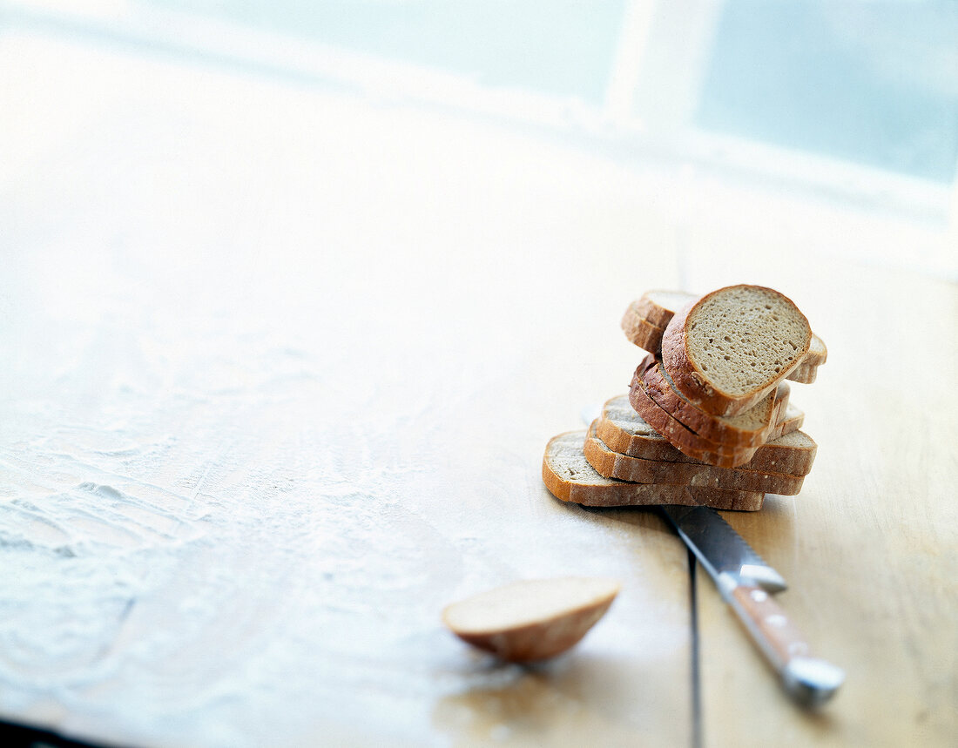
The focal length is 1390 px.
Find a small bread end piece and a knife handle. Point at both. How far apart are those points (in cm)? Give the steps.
Small bread end piece: pixel (530, 616), depth ≈ 72.8 cm
Knife handle: pixel (784, 644), depth ≈ 74.6 cm
Difference in the image plane ≈ 13.8 cm
Depth difference = 74.6 - 72.8 = 1.8 cm
Total distance = sqrt(difference in the image plane^2 + depth difference^2) = sqrt(13.8^2 + 1.8^2) = 13.9 cm
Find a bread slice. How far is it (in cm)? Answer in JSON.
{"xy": [684, 472], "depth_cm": 85.8}
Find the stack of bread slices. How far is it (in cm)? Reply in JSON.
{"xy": [699, 406], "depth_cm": 82.6}
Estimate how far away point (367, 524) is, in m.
0.833
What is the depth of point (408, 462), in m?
0.904
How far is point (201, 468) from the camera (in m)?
0.874
